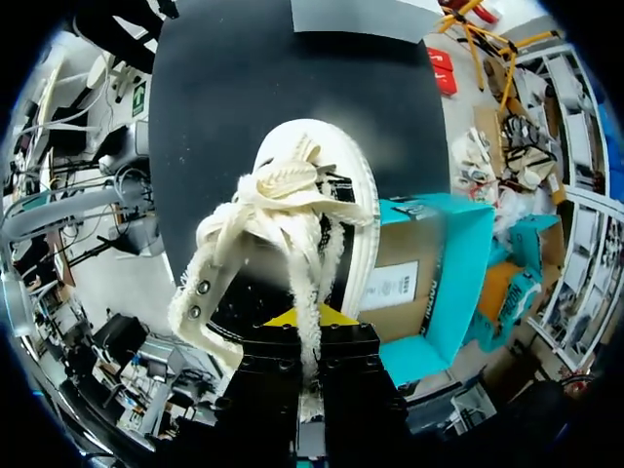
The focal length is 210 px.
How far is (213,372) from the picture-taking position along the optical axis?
56.83 inches

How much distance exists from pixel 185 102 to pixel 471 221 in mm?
631

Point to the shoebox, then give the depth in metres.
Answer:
(453,284), 0.359 metres

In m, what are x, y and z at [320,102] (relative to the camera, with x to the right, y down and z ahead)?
(0.013, -0.246, 0.338)

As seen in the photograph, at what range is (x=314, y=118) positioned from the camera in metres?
0.35

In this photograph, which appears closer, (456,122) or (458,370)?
(456,122)

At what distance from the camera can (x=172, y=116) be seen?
12.83 inches

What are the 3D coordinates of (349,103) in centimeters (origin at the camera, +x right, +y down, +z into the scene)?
(6.9, -24.7, 33.9)

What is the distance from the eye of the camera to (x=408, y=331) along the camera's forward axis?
0.48 m

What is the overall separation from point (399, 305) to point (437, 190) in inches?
11.38

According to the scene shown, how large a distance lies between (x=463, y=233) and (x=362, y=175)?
33.6cm

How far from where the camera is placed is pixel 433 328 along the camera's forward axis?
16.81 inches

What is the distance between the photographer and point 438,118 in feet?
1.13

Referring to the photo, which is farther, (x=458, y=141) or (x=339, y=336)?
(x=458, y=141)

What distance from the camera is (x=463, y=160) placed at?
1030 millimetres

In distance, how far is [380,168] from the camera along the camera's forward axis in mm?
375

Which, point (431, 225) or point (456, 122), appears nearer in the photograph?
point (431, 225)

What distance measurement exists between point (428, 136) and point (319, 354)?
0.45m
